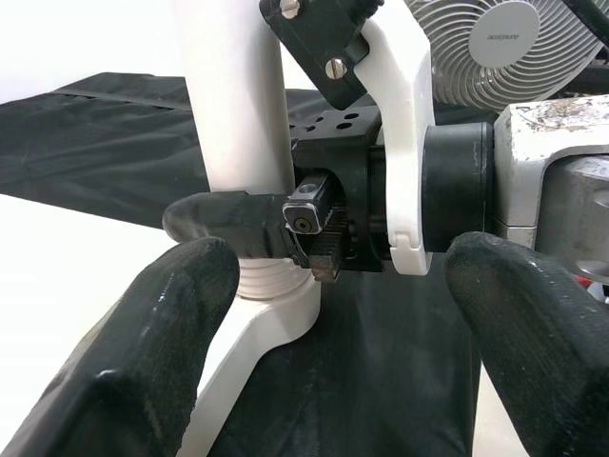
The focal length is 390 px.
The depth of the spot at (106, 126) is forty-four centimetres.
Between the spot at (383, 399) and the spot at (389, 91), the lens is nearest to the spot at (389, 91).
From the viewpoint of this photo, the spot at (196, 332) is seven centimetres away.
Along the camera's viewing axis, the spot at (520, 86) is forty-three centimetres out.
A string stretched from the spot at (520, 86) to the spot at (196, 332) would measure forty-seven centimetres.
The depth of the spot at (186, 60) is fourteen centimetres.
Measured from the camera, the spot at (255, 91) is fourteen centimetres away.
